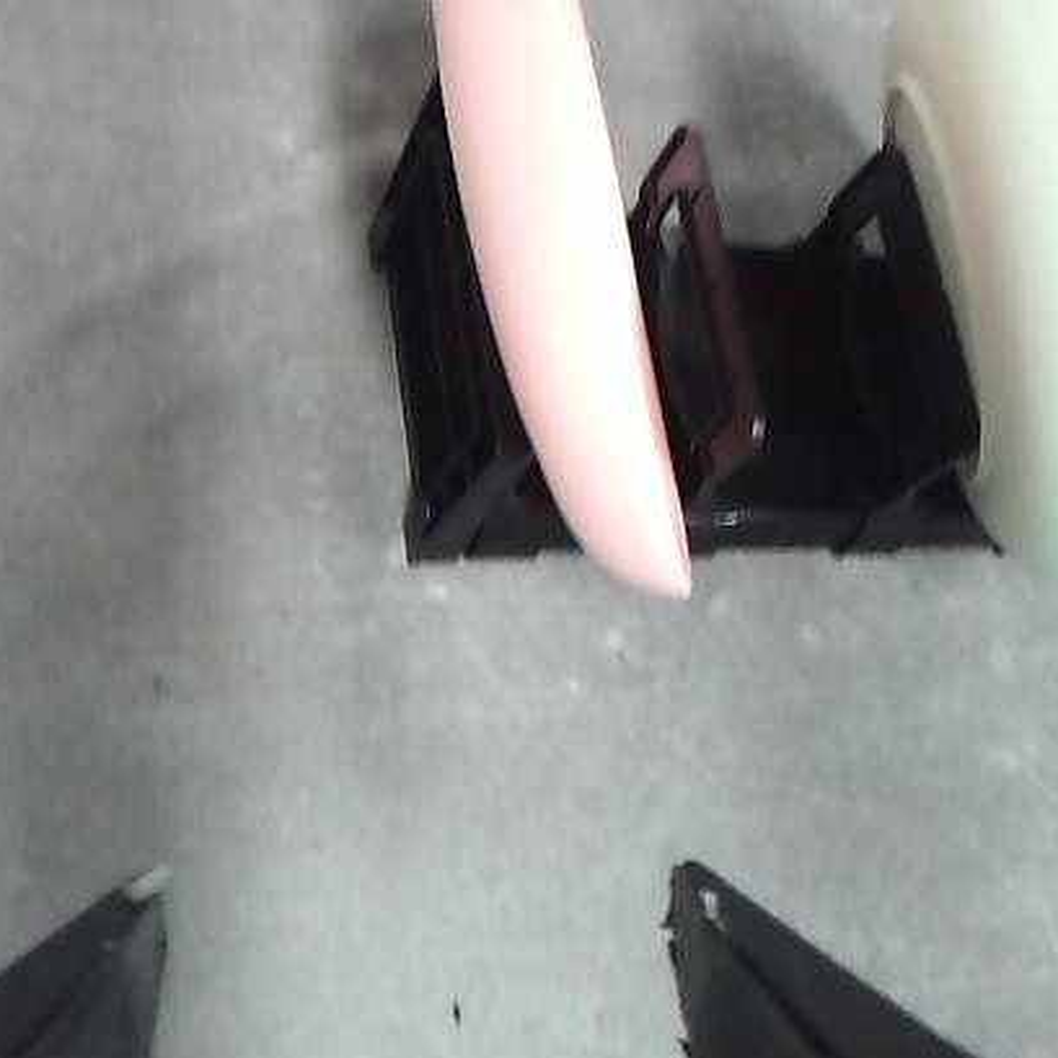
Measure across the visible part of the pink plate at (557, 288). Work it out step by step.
True size ≈ 3.1 cm
Edges: (488, 313), (635, 283)
Size in the image = √((635 − 488)² + (313 − 283)²) = 150 px
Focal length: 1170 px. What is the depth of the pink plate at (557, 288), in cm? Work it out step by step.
Distance from the camera = focal length × true size / size in the image = 1170 × 3.1 / 150 = 24.2 cm
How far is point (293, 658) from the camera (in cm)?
34.4
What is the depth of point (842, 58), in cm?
49.1
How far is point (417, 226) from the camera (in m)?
0.358
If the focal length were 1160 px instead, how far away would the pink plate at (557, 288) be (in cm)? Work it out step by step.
Distance from the camera = focal length × true size / size in the image = 1160 × 3.1 / 150 = 24.0 cm
